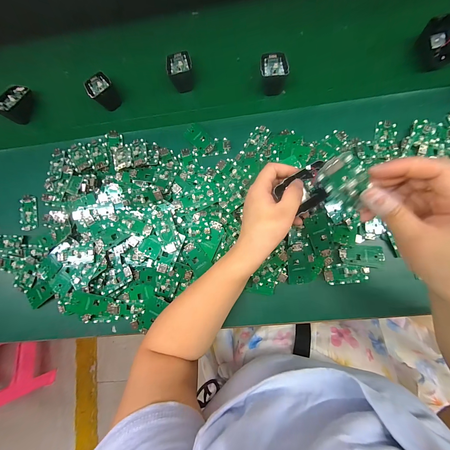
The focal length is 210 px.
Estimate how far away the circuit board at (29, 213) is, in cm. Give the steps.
Endpoints: (28, 195), (29, 231)
Actual span: about 6.4 cm
Apparent span = sqrt((29 - 28)^2 + (231 - 195)^2) = 36 px
Distance = focal length * actual span / apparent span = 210 * 6.4 / 36 = 37.3 cm
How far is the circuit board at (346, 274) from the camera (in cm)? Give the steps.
Endpoints: (323, 275), (370, 271)
Actual span: about 7.1 cm
Apparent span = sqrt((370 - 323)^2 + (275 - 271)^2) = 47 px
Distance = focal length * actual span / apparent span = 210 * 7.1 / 47 = 31.7 cm
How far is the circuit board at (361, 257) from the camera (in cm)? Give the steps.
Endpoints: (338, 254), (385, 257)
Actual span: about 6.9 cm
Apparent span = sqrt((385 - 338)^2 + (257 - 254)^2) = 47 px
Distance = focal length * actual span / apparent span = 210 * 6.9 / 47 = 30.8 cm
